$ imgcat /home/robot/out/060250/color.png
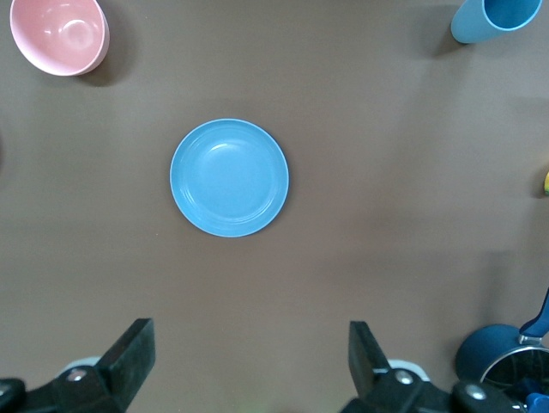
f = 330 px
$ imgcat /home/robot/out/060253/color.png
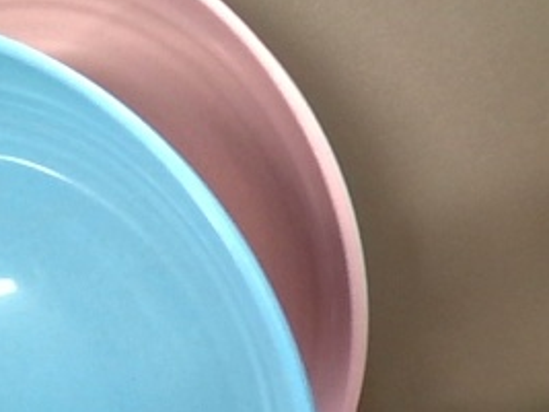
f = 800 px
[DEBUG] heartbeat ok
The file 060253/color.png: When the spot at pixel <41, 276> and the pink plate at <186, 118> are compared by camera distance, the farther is the pink plate at <186, 118>.
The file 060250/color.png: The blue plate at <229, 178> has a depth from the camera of 57.2 centimeters.
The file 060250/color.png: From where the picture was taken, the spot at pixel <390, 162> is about 57.3 centimeters away.
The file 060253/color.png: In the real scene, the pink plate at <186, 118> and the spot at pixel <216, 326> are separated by 7.5 centimeters, point to point.
